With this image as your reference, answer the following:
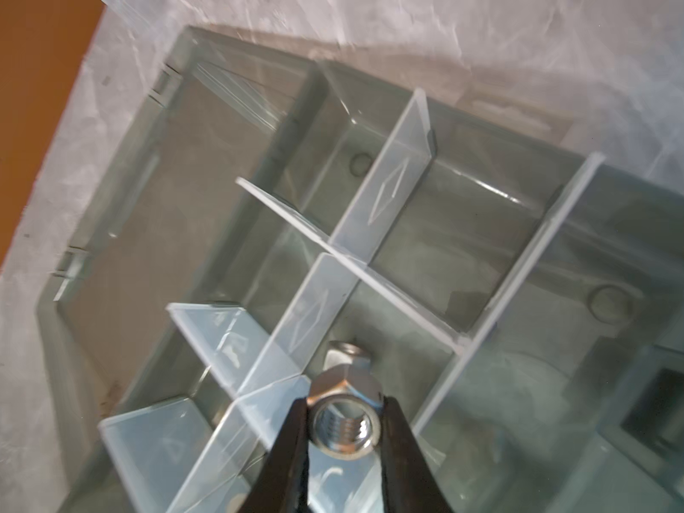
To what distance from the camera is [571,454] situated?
12.3 centimetres

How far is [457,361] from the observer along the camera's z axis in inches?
3.72

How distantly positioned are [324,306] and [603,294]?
0.127 meters

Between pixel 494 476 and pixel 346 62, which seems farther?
pixel 346 62

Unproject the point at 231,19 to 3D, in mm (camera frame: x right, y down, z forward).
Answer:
(-102, -204, 261)

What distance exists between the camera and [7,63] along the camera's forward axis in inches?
13.15

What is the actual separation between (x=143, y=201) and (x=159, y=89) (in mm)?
102

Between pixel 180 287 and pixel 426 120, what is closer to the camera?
pixel 426 120

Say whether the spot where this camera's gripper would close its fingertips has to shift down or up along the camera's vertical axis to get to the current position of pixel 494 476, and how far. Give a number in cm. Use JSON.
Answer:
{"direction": "down", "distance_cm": 4.6}

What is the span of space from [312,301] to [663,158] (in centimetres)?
16.9

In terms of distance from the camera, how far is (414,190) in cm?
16.5

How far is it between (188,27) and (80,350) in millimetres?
298

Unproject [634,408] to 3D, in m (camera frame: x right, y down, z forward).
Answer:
(0.109, 0.053, 0.107)

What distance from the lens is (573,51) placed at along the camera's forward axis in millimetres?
146

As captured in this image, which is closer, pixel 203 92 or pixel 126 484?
pixel 126 484

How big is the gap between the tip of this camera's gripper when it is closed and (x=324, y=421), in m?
0.007

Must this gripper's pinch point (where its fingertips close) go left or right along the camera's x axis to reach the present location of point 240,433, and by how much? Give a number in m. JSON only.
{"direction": "left", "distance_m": 0.052}

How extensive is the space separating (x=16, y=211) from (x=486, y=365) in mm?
537

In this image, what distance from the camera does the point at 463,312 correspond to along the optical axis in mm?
147

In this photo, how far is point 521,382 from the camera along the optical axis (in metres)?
0.134

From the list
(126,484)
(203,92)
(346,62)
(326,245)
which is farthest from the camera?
(203,92)

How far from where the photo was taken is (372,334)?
0.164m

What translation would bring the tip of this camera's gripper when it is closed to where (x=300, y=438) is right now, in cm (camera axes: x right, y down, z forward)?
(-1.1, -0.4, -1.9)

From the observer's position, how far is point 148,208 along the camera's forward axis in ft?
0.863

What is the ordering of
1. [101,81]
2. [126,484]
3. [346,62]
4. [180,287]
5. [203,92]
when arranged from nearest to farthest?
[126,484] → [346,62] → [180,287] → [203,92] → [101,81]

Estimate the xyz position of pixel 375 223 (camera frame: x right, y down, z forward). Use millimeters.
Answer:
(17, -16, 145)

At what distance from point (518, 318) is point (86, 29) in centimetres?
56.7
